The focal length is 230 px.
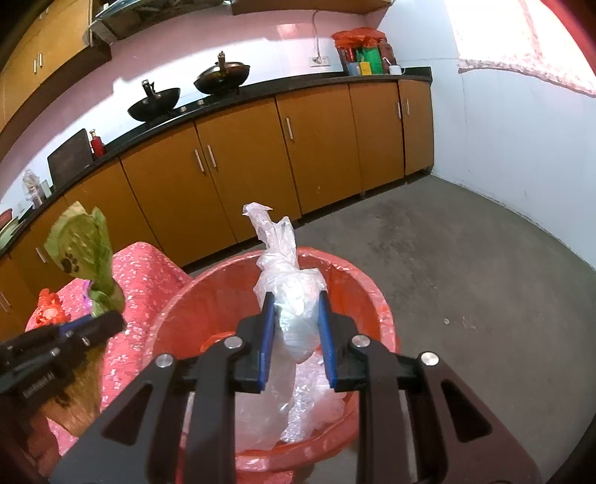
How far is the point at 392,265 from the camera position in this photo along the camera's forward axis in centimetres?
90.7

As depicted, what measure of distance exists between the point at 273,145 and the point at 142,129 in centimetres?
92.9

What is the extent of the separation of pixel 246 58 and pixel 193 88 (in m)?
0.409

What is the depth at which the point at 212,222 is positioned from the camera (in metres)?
1.057

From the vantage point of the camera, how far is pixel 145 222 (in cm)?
90.5

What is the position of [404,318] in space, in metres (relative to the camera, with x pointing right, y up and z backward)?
(0.367, -0.259, -0.691)

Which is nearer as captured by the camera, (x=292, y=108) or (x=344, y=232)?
(x=292, y=108)

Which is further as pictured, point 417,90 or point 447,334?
point 417,90

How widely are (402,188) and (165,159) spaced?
56.25 inches

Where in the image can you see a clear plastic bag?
[291,290]

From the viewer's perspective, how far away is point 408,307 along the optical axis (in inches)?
28.27

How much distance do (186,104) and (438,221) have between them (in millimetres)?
1673

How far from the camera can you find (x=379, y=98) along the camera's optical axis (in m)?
1.058

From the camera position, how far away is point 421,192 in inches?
52.37

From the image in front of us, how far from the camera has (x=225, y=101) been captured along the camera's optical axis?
0.805 metres

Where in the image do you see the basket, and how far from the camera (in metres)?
(357, 282), 0.244 metres

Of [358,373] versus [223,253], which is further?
[223,253]

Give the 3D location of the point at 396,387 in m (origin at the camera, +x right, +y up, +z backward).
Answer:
(0.030, -0.043, -0.053)

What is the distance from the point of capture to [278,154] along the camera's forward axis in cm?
102.5
